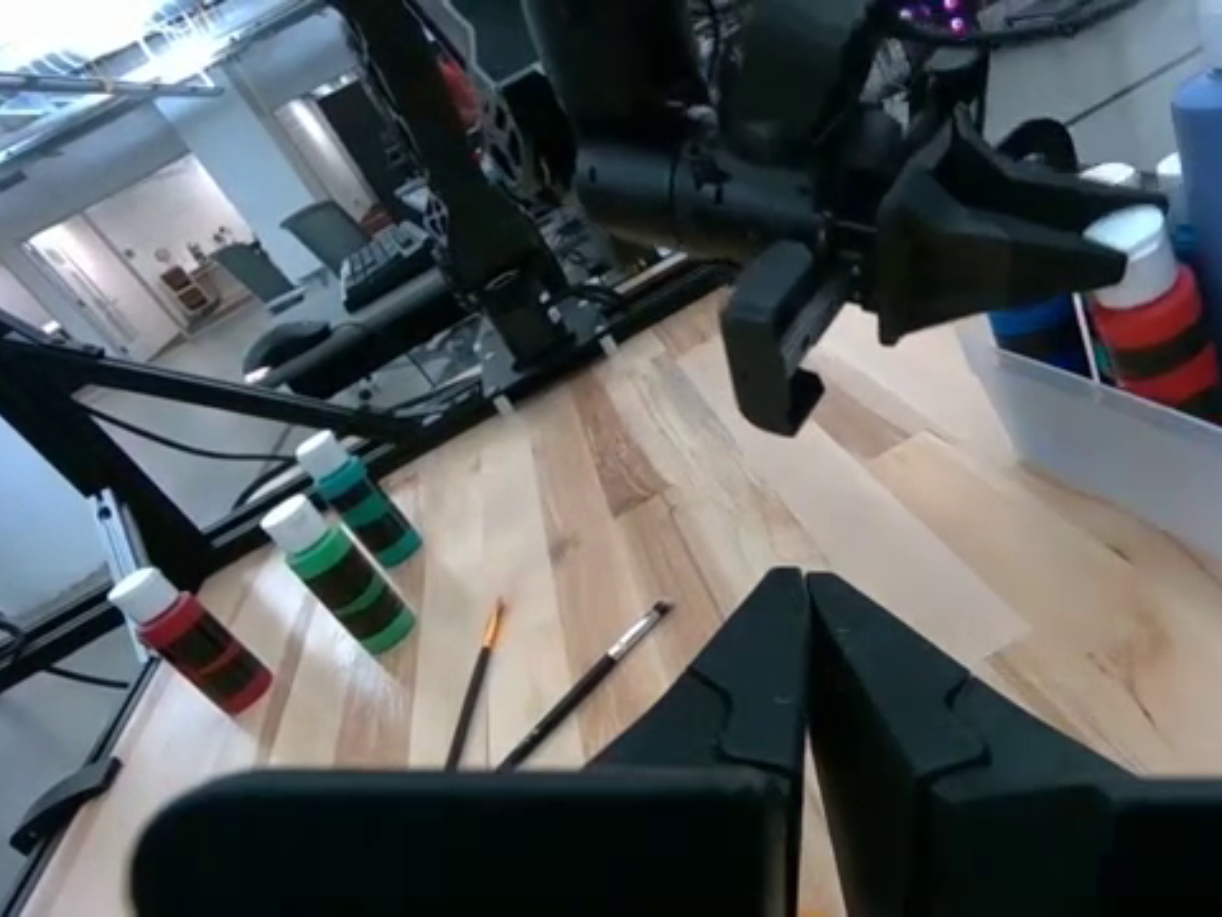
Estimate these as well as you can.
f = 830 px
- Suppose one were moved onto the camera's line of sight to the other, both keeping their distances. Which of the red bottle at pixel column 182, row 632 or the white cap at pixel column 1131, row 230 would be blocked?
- The red bottle
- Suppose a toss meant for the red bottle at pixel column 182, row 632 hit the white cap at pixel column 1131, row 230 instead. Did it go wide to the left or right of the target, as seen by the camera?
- Right
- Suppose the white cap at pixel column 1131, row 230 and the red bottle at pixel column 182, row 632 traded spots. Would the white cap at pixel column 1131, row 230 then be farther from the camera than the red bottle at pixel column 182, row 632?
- Yes
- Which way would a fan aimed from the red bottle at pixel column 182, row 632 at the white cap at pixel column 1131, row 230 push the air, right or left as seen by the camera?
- Right
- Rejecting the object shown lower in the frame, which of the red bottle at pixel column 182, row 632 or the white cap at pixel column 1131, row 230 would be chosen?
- The white cap
